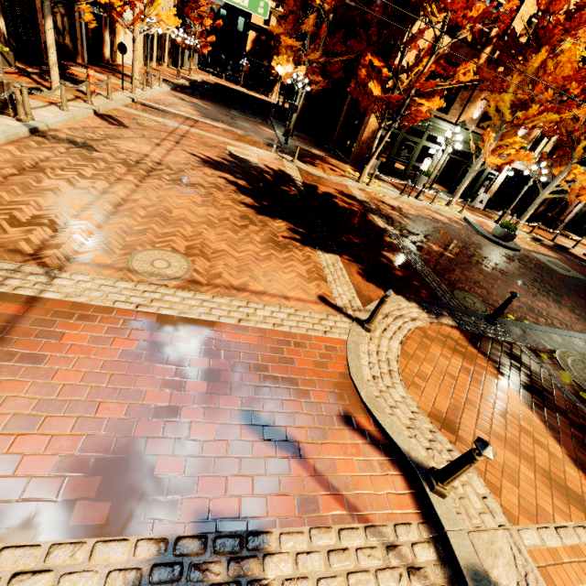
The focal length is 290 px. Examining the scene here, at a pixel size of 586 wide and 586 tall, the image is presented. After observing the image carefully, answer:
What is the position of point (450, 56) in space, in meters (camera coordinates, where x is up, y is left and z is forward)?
(12.70, -8.42, 15.72)

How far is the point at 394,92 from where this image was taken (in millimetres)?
13953

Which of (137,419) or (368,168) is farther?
(368,168)

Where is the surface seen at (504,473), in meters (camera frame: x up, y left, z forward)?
(-2.25, -2.62, 3.64)

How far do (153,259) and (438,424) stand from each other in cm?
512

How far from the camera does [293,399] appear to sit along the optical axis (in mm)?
3691

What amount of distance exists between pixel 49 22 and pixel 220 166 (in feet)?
23.2

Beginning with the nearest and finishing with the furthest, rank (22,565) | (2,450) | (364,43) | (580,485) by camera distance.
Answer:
1. (22,565)
2. (2,450)
3. (580,485)
4. (364,43)

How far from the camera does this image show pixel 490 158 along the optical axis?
47.6 feet

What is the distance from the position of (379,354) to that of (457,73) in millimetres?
14298

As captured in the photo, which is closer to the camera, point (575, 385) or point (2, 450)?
point (2, 450)

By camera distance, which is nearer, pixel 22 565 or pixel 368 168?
pixel 22 565

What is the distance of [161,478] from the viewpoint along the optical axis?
8.59ft

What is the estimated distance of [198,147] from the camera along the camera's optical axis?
11.5 m

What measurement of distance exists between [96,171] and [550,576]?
402 inches

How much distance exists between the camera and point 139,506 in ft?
7.94

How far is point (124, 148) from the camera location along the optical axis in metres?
8.93

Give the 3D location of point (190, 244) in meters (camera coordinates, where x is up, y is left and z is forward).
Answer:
(0.95, 2.03, 5.82)

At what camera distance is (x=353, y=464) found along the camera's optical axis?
326cm

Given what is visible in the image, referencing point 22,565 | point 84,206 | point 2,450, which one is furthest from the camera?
point 84,206

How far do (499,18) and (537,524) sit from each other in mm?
17086

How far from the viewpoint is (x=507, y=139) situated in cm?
1561

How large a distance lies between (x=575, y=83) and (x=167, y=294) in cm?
1844
